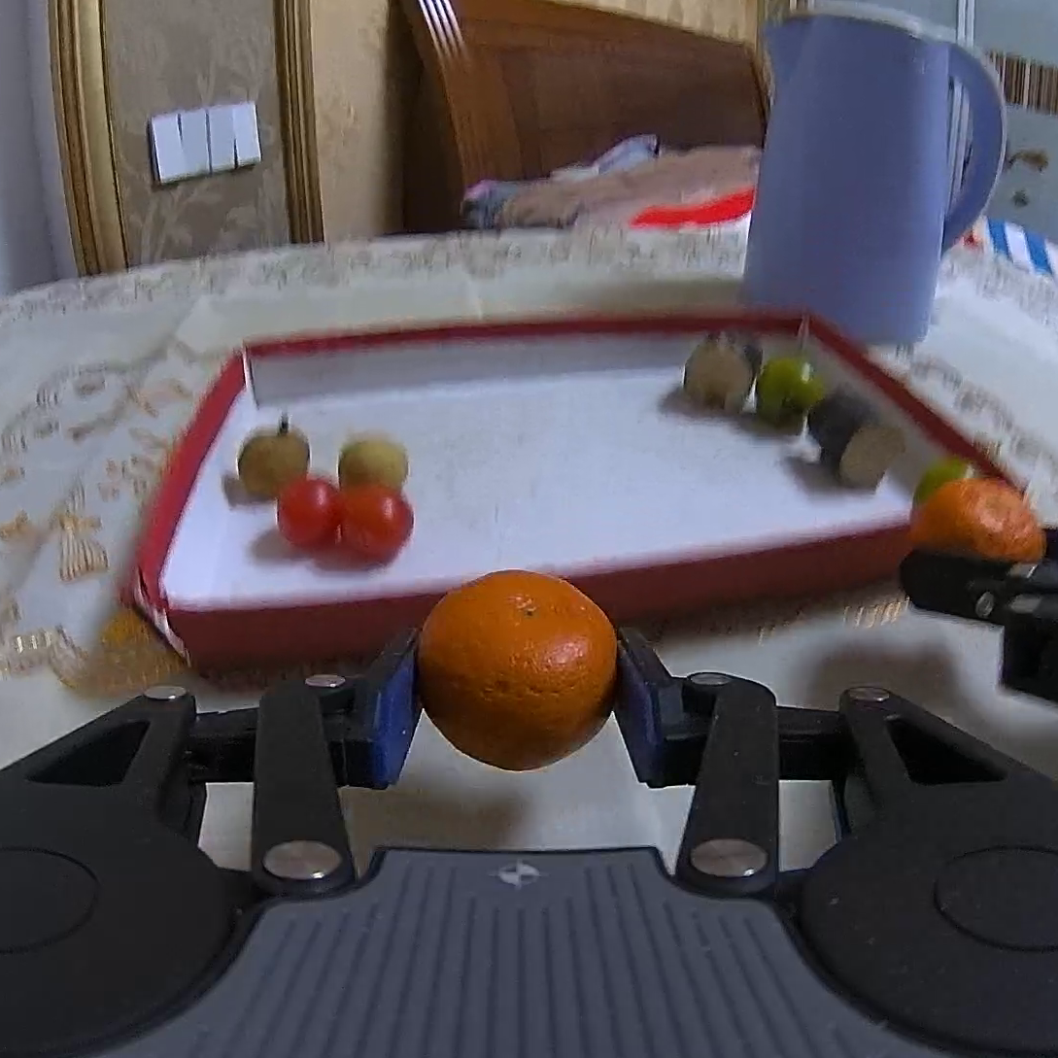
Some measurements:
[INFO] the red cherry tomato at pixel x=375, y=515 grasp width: 2.4 cm.
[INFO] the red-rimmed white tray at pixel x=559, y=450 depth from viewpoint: 32.1 cm.
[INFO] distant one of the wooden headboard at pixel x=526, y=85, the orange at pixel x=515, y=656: The wooden headboard.
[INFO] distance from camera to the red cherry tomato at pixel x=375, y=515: 24.7 cm.
